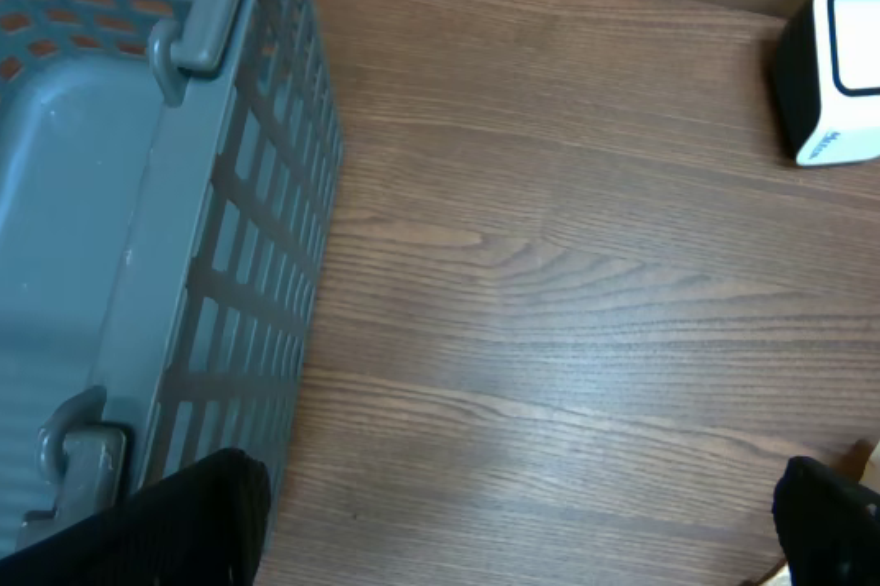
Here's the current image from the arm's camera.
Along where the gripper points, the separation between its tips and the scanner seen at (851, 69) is 35.3 cm.
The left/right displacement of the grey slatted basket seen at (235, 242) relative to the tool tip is 10.7 cm to the left.
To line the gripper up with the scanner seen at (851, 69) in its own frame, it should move 24.7 cm to the right and 4.8 cm up.
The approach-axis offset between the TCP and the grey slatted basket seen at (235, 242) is 11.9 cm.
